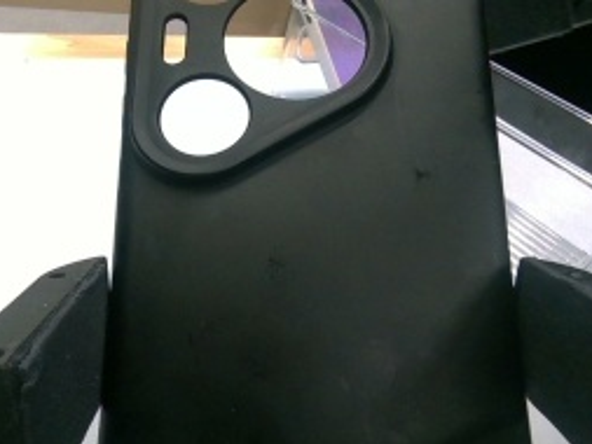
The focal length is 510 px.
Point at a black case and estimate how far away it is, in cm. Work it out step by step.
Pixel: (314, 438)
Edges: (113, 280), (508, 280)
Apparent size = 508 - 113 = 395 px
True size ≈ 6.8 cm
Distance from the camera = focal length * true size / apparent size = 510 * 6.8 / 395 = 8.8 cm
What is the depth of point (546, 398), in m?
0.081
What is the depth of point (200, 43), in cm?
10.4
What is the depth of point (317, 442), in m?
0.081
